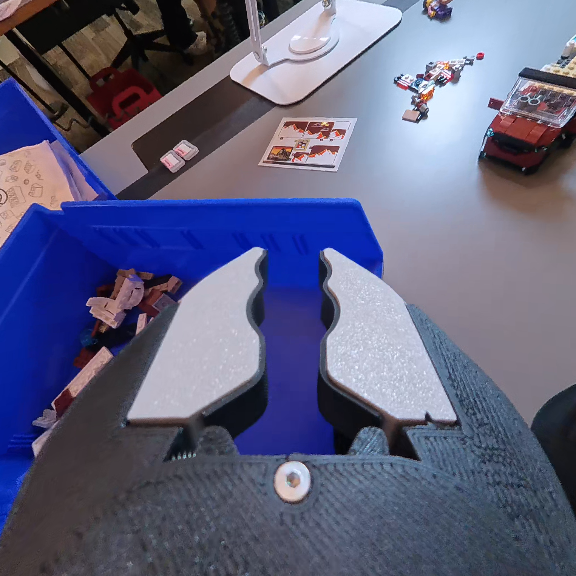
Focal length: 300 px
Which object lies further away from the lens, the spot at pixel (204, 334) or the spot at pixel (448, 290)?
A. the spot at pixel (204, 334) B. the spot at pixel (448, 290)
B. the spot at pixel (448, 290)
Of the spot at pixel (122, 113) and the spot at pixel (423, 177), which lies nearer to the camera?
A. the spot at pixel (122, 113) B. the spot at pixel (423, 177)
B. the spot at pixel (423, 177)
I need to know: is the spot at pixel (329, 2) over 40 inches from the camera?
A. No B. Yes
A. No
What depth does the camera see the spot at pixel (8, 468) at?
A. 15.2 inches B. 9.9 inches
B. 9.9 inches
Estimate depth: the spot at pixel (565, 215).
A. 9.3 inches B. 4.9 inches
A. 9.3 inches
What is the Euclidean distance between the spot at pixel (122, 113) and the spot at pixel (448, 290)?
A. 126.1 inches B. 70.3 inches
B. 70.3 inches
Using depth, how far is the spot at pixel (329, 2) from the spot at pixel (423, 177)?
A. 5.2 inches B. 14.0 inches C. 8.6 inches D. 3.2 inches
B. 14.0 inches
